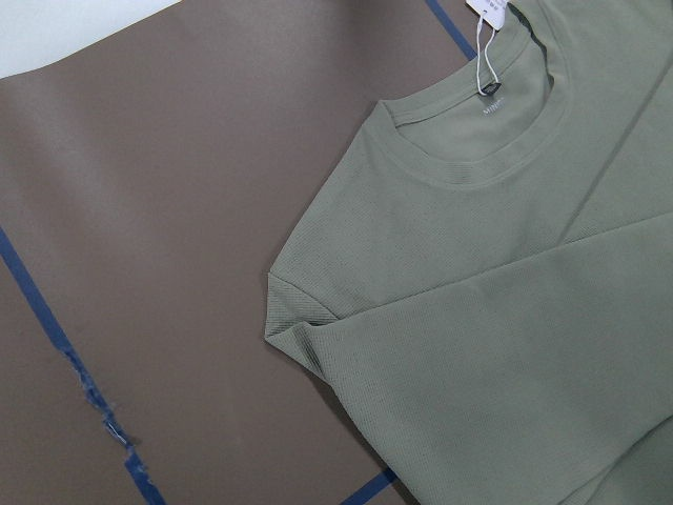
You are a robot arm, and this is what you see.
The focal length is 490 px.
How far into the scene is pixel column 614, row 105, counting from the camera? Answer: roughly 429 mm
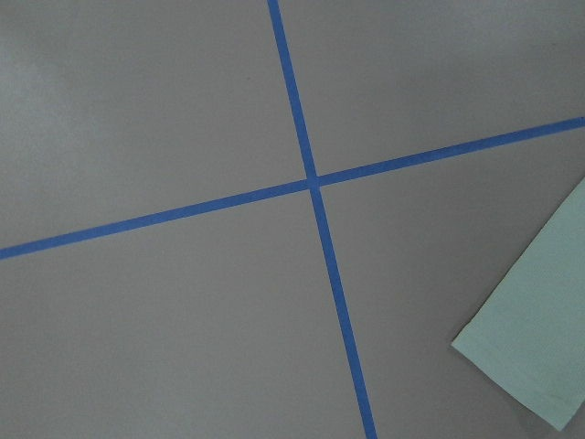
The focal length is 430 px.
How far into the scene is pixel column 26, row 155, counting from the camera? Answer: roughly 415 mm
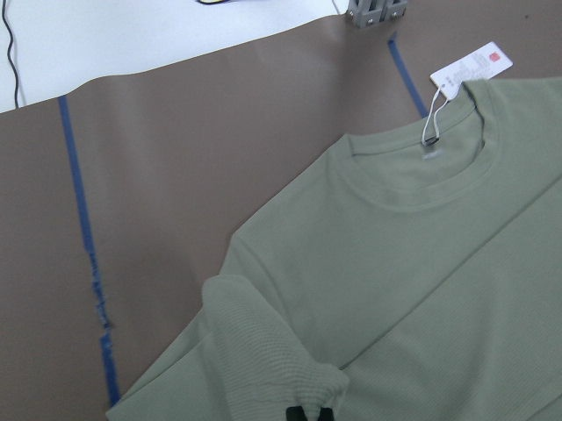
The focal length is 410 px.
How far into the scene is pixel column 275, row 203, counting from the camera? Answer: roughly 442 mm
